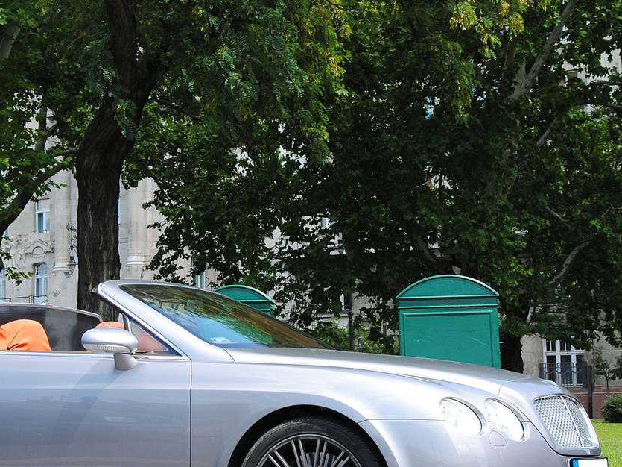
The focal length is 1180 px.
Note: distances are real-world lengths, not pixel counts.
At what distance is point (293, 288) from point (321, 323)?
13.1 feet

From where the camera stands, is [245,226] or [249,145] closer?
[249,145]

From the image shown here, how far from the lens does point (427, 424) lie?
5460 mm

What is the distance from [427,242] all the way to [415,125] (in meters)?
2.66

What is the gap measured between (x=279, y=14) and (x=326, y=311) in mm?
12860

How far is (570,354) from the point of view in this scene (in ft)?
162

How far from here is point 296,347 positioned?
21.3 feet

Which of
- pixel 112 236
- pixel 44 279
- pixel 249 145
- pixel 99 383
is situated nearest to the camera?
pixel 99 383

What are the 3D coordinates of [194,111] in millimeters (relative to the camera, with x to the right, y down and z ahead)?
(-1618, -1696, 16334)

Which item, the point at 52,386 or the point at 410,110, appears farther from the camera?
the point at 410,110

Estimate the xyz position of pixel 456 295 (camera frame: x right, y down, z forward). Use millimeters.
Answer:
(1685, 714, 13801)

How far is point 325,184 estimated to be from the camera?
2599cm

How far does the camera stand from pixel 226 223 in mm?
28747

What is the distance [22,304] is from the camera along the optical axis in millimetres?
6899

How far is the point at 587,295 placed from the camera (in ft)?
90.9

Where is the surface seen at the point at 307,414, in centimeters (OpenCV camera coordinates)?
(-2, 88, 573)

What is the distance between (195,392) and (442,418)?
1248 millimetres

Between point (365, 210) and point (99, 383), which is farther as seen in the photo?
point (365, 210)

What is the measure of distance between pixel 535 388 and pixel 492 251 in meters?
19.1

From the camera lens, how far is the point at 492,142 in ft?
82.5

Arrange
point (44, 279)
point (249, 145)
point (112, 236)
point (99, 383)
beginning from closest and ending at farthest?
point (99, 383), point (112, 236), point (249, 145), point (44, 279)

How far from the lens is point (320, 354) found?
611 cm

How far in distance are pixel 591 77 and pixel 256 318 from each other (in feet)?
76.6
